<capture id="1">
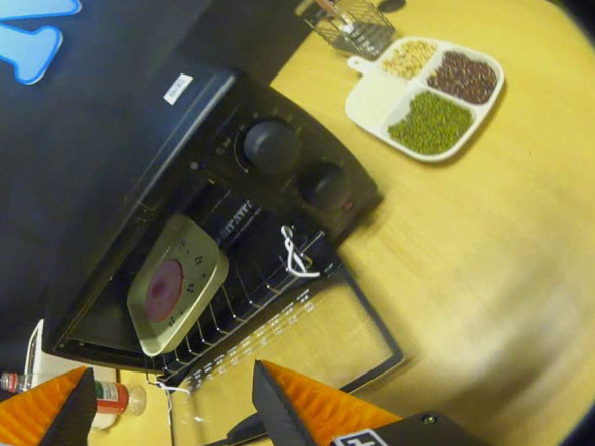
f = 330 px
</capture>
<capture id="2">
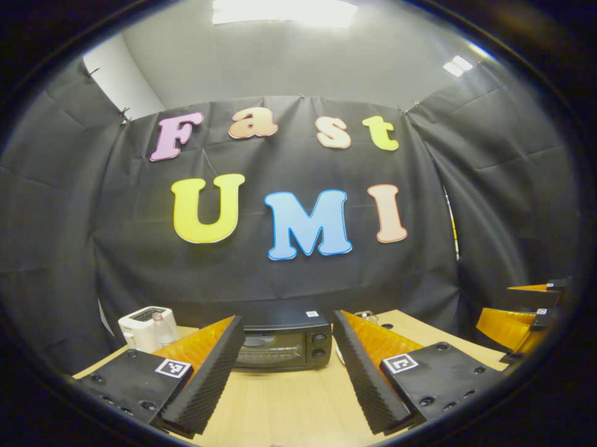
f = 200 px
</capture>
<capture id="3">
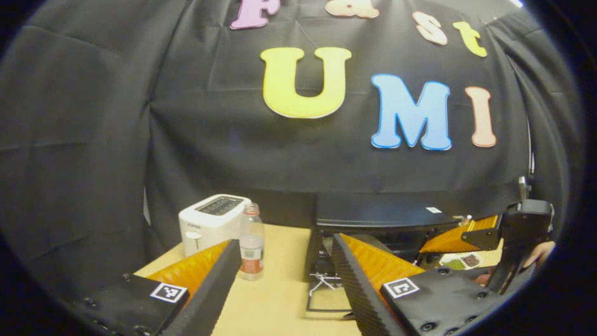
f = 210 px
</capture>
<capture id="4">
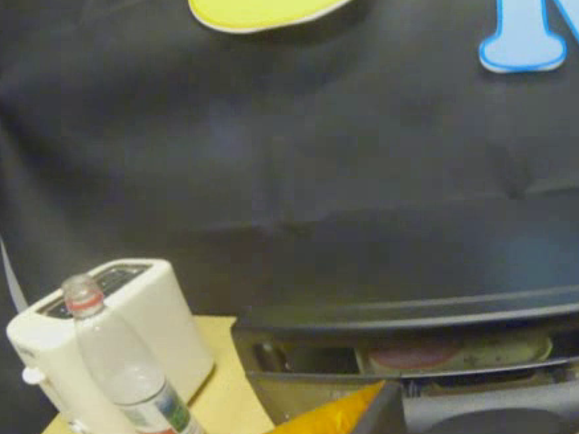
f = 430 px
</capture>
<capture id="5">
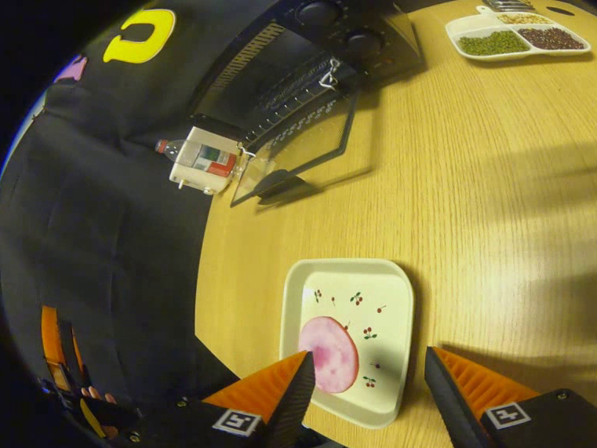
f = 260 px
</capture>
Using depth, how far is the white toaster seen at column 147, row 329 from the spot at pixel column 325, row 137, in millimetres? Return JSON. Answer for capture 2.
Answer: {"answer_mm": 1263}
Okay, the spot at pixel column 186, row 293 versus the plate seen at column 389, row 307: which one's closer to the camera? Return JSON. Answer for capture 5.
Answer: {"answer": "plate seen at column 389, row 307"}
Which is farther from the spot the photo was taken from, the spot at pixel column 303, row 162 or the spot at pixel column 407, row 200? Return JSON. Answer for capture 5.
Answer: {"answer": "spot at pixel column 303, row 162"}
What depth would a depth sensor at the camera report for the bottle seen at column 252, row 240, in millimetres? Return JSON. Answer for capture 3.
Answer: {"answer_mm": 424}
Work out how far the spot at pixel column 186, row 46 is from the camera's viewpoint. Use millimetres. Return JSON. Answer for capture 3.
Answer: {"answer_mm": 698}
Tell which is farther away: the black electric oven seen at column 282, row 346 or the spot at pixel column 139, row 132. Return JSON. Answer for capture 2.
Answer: {"answer": "spot at pixel column 139, row 132"}
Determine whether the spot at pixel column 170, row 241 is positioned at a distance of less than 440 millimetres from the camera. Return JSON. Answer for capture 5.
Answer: {"answer": false}
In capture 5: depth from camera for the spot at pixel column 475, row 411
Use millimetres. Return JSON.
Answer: {"answer_mm": 49}
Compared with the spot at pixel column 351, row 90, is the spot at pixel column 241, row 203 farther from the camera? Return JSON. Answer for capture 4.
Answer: {"answer": true}
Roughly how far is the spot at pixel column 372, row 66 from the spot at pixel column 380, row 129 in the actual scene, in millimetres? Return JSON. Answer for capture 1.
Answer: {"answer_mm": 108}
